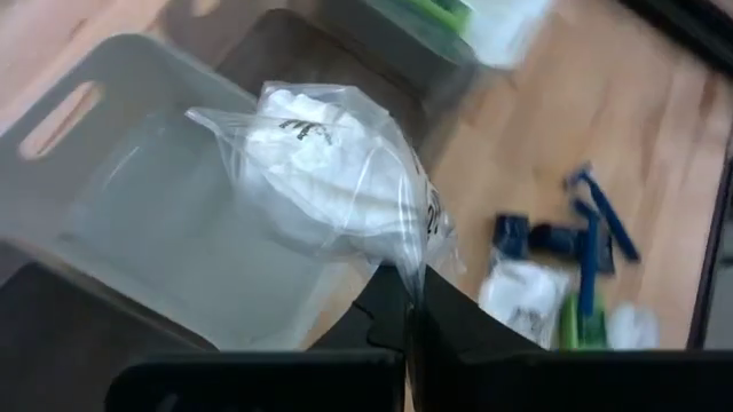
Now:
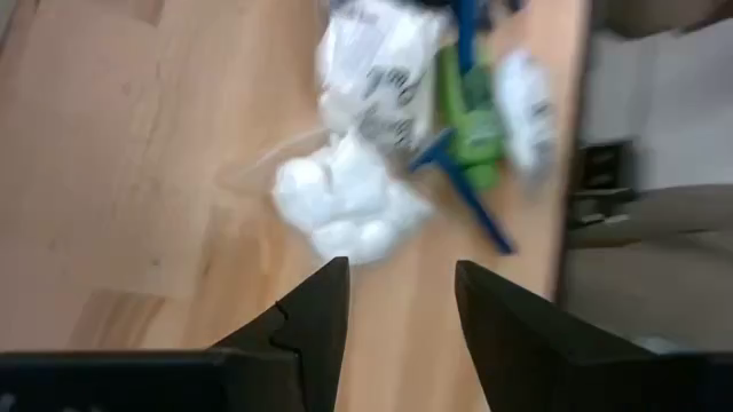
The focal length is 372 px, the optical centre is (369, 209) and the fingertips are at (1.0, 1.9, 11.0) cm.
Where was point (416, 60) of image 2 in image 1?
[547, 304]
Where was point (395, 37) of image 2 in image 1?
[534, 288]
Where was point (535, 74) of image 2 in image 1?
[643, 329]
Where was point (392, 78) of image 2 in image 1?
[528, 313]
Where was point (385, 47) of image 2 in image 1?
[526, 294]
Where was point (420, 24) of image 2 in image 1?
[554, 280]
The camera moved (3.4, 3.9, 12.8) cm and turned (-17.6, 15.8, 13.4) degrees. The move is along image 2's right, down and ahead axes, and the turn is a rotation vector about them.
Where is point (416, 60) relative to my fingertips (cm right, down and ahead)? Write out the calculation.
Match in image 1: (547, 304)
Lens distortion: small
Without the rotation = (547, 304) rotated by (17.6, -15.8, -13.4) degrees = (434, 157)
Disparity in y = 157 - 60 = 97 px
Pixels from centre = 157 - 209 = -52 px
Depth = (focal length × move down - pixels from centre × move ahead) / disparity = (372 × 3.9 - (-52) × 12.8) / 97 = (1450.8 - (-665.6)) / 97 = 2116.4 / 97 = 21.8 cm
Right of the camera = (x - centre x) × depth / focal length = (416 - 369) × 21.8 / 372 = 2.8 cm
Down from the camera = (y - centre y) × depth / focal length = (60 - 209) × 21.8 / 372 = -8.7 cm
Offset = (right, down, depth) - fingertips = (2.8, -8.7, 21.8) - (1.0, 1.9, 11.0) = (1.8, -10.6, 10.8) cm
Between the fingers? no
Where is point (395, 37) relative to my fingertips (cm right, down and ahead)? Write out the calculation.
Match in image 1: (534, 288)
Lens distortion: small
Without the rotation = (534, 288) rotated by (17.6, -15.8, -13.4) degrees = (421, 146)
Disparity in y = 146 - 37 = 109 px
Pixels from centre = 146 - 209 = -63 px
Depth = (focal length × move down - pixels from centre × move ahead) / disparity = (372 × 3.9 - (-63) × 12.8) / 109 = (1450.8 - (-806.4)) / 109 = 2257.2 / 109 = 20.7 cm
Right of the camera = (x - centre x) × depth / focal length = (395 - 369) × 20.7 / 372 = 1.4 cm
Down from the camera = (y - centre y) × depth / focal length = (37 - 209) × 20.7 / 372 = -9.6 cm
Offset = (right, down, depth) - fingertips = (1.4, -9.6, 20.7) - (1.0, 1.9, 11.0) = (0.4, -11.5, 9.7) cm
Between the fingers? no
